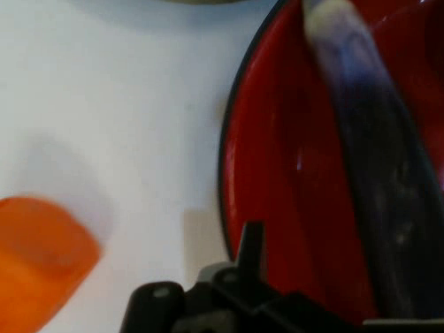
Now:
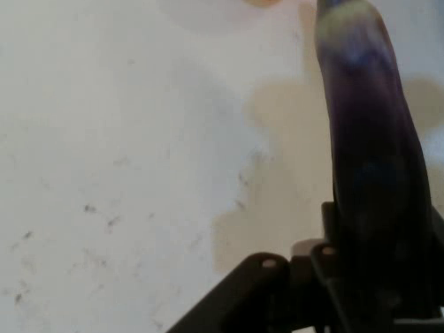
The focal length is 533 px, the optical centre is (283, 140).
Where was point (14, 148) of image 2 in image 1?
out of view
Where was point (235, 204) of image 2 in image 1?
out of view
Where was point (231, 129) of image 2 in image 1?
out of view
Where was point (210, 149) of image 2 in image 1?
out of view
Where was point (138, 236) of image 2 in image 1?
out of view
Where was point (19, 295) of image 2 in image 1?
out of view
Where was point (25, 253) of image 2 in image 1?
out of view
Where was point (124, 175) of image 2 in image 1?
out of view
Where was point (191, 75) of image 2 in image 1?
out of view
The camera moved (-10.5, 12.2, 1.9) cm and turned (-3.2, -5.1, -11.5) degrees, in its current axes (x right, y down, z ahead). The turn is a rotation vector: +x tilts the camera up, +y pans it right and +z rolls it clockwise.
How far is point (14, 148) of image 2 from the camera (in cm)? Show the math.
In image 1: out of view, so can't triangulate
Estimated depth: about 31.4 cm
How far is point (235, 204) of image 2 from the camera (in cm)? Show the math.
In image 1: out of view, so can't triangulate
Estimated depth: about 28.4 cm
